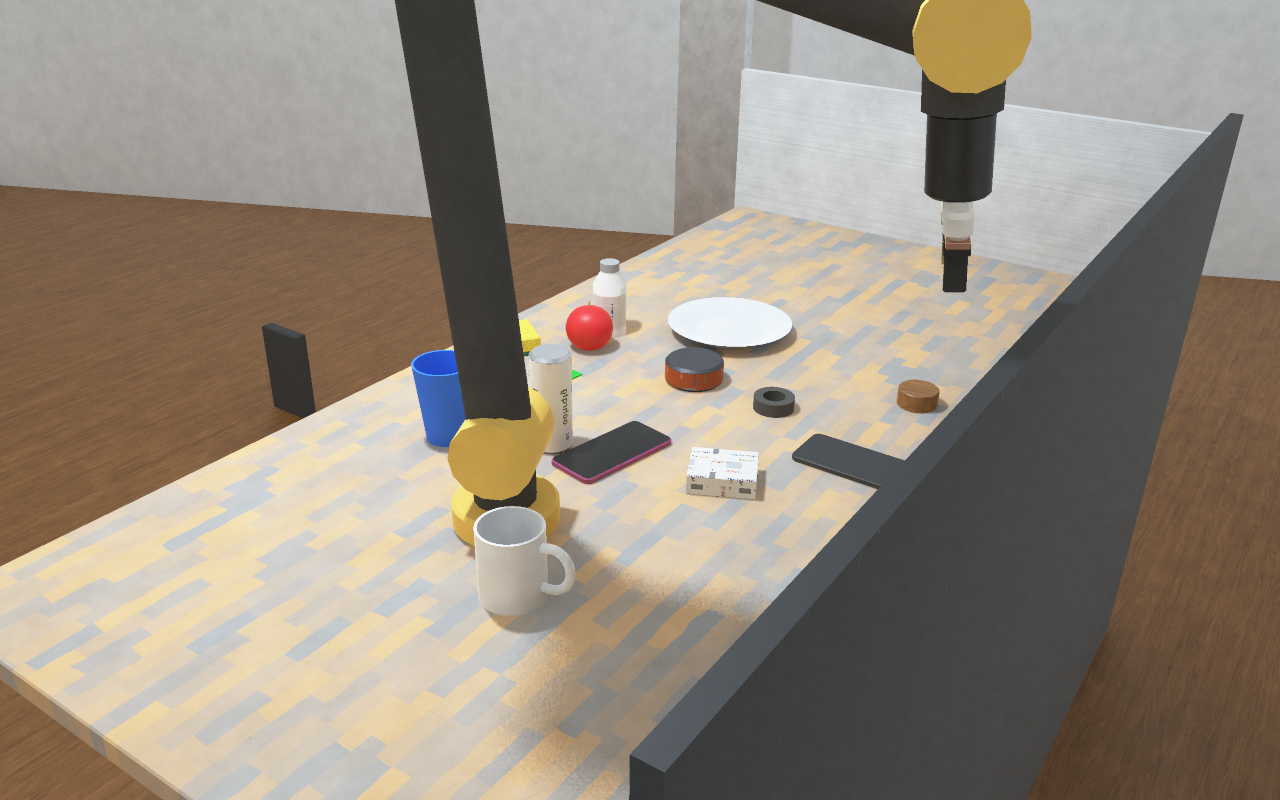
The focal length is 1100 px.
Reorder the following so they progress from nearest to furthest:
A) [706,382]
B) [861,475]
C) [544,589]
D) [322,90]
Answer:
1. [544,589]
2. [861,475]
3. [706,382]
4. [322,90]

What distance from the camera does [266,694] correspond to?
3.316ft

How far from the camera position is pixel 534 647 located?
107.4 centimetres

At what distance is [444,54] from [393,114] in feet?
11.71

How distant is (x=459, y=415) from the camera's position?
1.40 metres

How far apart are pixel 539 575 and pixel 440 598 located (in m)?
0.11

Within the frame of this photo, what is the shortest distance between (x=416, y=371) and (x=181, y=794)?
0.59 metres

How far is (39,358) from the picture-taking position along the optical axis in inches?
130.16

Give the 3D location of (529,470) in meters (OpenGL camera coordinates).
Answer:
(-0.117, -0.075, -1.168)

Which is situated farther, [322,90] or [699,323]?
[322,90]

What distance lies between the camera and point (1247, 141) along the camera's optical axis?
151.06 inches

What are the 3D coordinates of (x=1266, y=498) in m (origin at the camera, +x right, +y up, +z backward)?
(1.539, -0.242, -2.699)

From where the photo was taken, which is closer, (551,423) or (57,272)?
(551,423)

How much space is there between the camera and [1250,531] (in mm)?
2569

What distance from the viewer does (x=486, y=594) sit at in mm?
1115

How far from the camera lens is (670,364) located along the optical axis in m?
1.57

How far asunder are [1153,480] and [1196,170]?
148.6 cm
